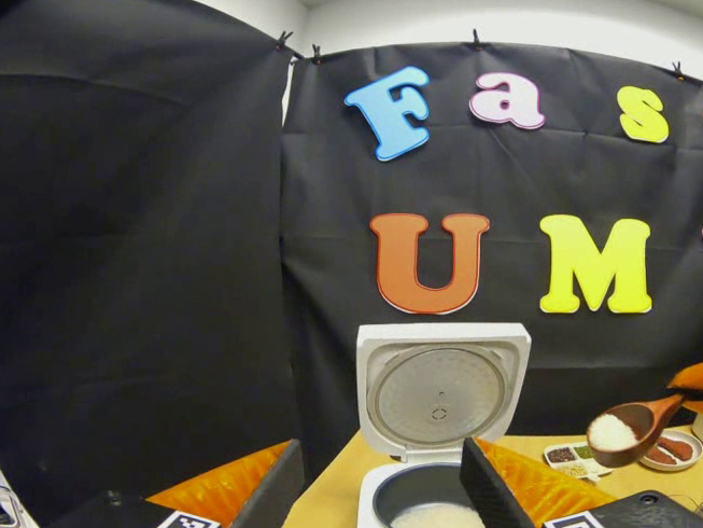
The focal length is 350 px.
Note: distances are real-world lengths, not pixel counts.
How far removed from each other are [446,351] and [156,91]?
2.690 ft

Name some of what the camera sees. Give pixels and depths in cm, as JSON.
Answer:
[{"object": "white square rice cooker", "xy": [426, 516], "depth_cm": 36.9}]

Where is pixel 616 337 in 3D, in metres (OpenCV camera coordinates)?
(0.681, 0.204, 0.676)

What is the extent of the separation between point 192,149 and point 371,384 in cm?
68.2

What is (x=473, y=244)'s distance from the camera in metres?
0.833

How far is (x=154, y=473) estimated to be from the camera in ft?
1.719

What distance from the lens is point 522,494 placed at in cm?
7.7

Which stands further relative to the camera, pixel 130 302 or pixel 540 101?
pixel 540 101

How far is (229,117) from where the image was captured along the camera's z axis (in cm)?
77.7

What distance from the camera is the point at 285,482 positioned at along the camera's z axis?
11.1 cm

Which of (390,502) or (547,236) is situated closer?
(390,502)

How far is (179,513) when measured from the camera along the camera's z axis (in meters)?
0.065

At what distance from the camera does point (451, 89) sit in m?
0.849

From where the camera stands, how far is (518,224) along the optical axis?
31.41 inches

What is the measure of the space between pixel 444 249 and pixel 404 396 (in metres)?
0.529

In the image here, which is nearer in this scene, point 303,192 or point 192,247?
point 192,247

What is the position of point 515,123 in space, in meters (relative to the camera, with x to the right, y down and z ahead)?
(0.430, -0.452, 0.795)

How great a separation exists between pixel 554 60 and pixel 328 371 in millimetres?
1274
